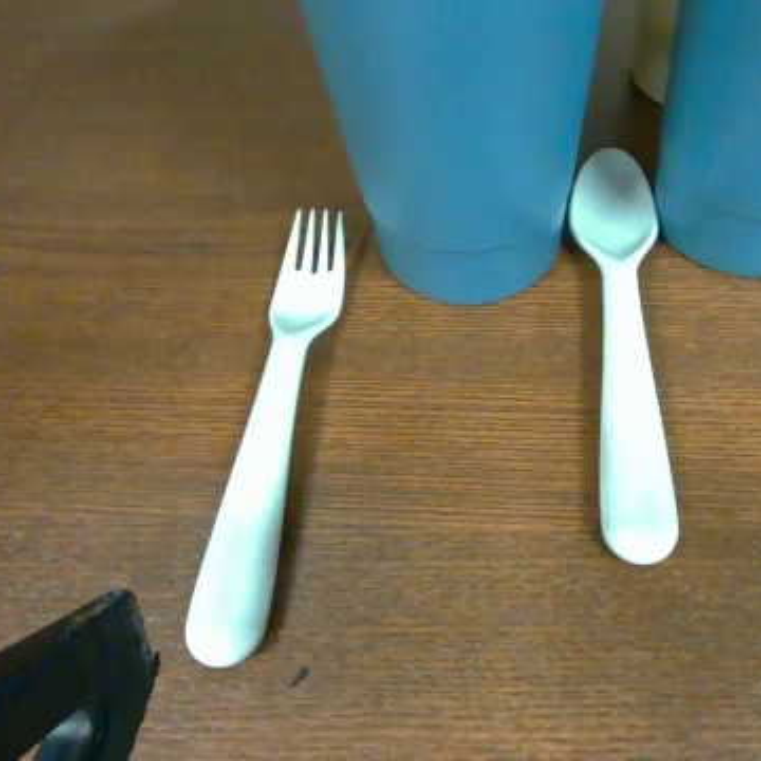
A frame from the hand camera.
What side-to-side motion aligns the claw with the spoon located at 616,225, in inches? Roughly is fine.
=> 2 inches right
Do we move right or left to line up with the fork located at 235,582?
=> left
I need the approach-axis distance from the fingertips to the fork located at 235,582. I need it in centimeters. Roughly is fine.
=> 7 centimeters
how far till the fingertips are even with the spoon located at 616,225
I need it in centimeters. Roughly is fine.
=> 18 centimeters
